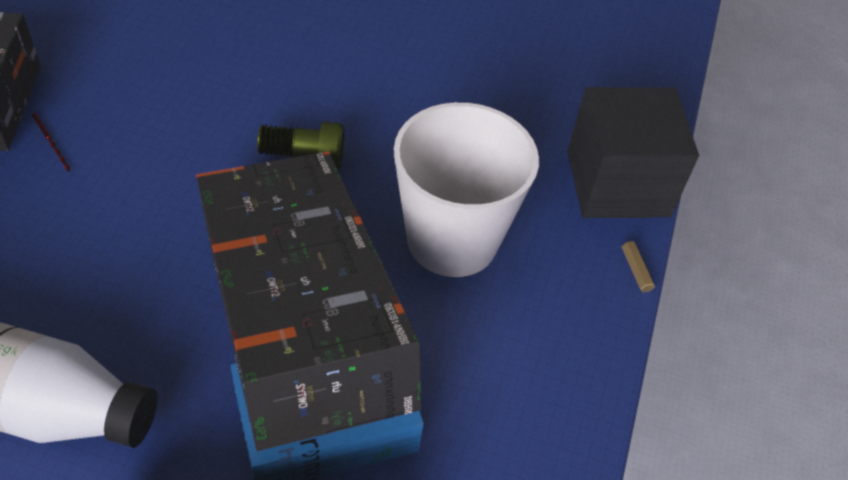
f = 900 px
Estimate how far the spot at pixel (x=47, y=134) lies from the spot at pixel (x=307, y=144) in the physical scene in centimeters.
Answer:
17.2
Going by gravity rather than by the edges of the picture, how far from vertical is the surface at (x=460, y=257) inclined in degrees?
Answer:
9
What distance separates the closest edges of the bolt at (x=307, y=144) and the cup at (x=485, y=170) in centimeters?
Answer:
5.5
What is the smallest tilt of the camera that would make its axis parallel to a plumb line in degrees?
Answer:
38
